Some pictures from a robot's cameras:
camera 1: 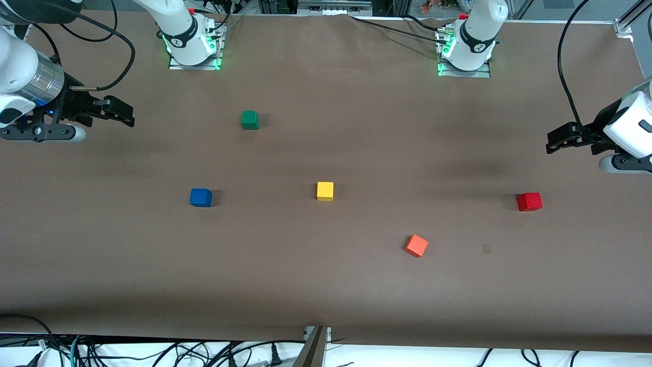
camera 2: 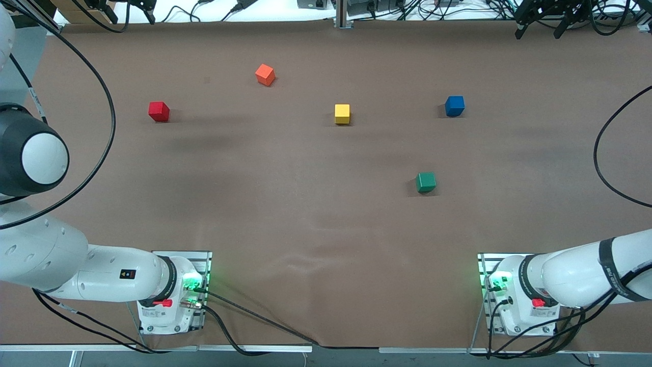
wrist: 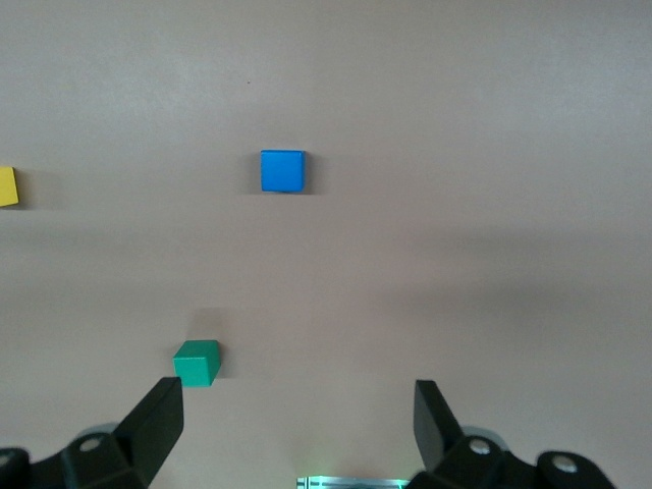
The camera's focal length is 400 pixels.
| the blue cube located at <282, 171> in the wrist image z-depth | 484 mm |
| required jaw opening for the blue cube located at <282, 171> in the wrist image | 51 mm |
